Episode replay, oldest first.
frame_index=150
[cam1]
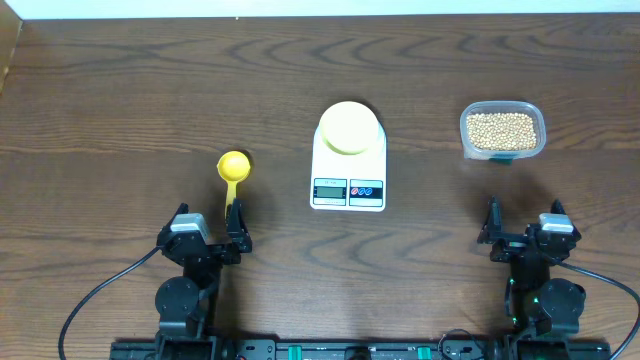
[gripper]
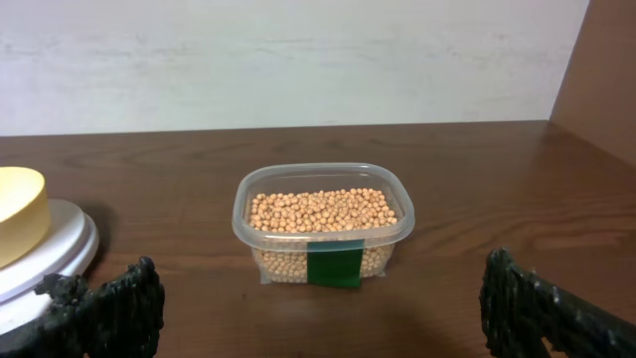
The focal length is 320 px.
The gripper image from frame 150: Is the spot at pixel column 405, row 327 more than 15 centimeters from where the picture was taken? Yes.
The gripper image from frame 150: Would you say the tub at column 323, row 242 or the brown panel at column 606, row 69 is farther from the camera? The brown panel.
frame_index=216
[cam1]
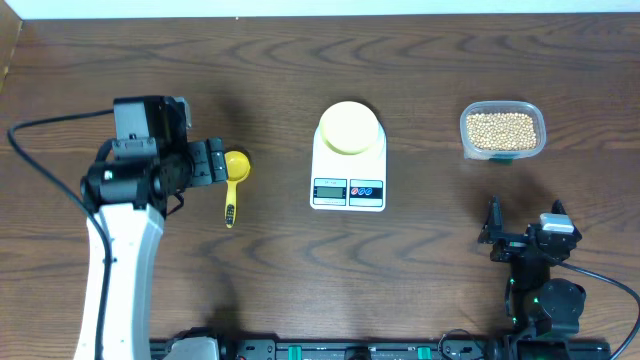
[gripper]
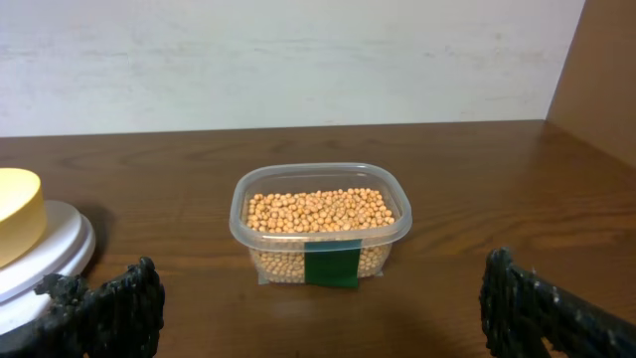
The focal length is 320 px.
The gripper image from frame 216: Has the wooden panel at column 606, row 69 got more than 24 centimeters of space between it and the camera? Yes.
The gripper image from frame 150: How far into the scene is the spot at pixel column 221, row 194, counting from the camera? 42.9 centimeters.
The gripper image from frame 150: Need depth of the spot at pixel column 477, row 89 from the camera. 60.9 centimeters.
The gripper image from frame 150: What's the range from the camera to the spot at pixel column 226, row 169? 48.3 centimeters.
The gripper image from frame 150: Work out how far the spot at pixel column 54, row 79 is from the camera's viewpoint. 52.6 centimeters.
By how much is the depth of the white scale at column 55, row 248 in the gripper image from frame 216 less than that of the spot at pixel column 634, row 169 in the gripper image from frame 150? 19.3 centimeters.
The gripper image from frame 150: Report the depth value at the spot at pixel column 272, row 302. 28.5 centimeters.
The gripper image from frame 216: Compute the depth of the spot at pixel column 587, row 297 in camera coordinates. 28.8 centimeters.
